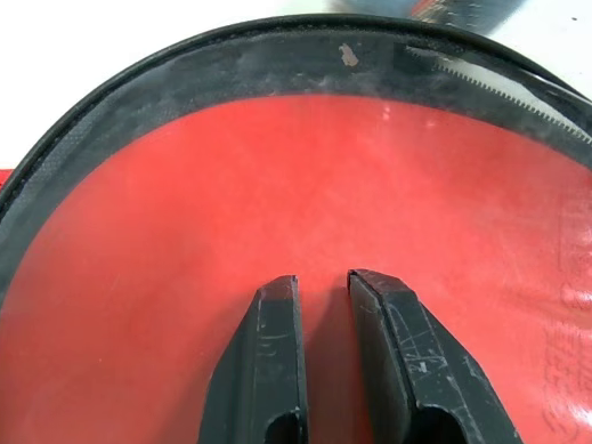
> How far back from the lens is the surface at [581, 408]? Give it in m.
Depth: 0.099 m.
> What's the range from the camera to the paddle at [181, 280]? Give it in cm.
10.7 cm, roughly.
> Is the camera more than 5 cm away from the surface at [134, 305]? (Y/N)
Y
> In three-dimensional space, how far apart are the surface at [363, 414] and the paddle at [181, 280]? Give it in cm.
5.1 cm
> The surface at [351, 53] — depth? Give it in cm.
I'd say 14.1 cm.
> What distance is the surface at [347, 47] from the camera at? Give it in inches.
Its depth is about 5.5 in.
